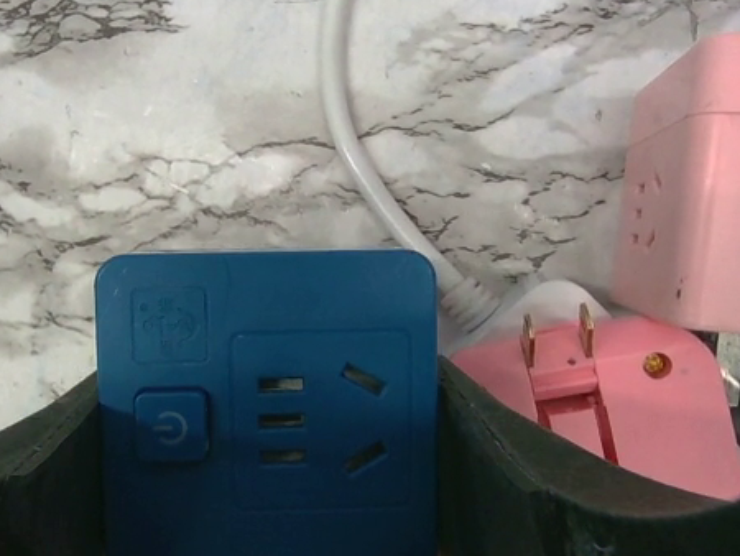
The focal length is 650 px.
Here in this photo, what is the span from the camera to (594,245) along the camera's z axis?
0.632 ft

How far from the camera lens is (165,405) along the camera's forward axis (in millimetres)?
108

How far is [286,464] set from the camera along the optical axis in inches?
4.36

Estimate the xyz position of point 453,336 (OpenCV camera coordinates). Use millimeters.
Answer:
(24, 18, 196)

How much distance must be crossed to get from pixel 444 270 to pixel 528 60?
6.6 centimetres

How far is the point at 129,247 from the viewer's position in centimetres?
21.3

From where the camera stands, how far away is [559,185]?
7.60 inches

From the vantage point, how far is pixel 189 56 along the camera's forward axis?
8.12 inches

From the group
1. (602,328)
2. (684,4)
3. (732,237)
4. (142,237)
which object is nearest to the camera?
(732,237)

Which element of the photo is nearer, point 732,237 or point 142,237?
point 732,237

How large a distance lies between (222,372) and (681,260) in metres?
0.094

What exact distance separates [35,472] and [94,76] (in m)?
0.168

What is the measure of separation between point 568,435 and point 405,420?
2.13 inches

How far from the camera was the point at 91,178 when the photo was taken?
21.4cm

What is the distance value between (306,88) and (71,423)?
0.135 meters

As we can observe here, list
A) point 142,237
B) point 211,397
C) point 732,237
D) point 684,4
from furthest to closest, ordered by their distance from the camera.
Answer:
point 142,237
point 684,4
point 732,237
point 211,397

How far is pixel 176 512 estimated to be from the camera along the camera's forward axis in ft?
0.357

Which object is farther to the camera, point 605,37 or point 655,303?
point 605,37

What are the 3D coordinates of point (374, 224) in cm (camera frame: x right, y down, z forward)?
(0.1, -1.7, 20.1)

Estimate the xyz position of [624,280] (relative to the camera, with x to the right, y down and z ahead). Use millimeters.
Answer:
(66, 1, 175)

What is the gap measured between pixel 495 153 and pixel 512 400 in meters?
0.078

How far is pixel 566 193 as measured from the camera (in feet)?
0.633

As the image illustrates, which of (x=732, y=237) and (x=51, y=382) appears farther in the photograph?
(x=51, y=382)
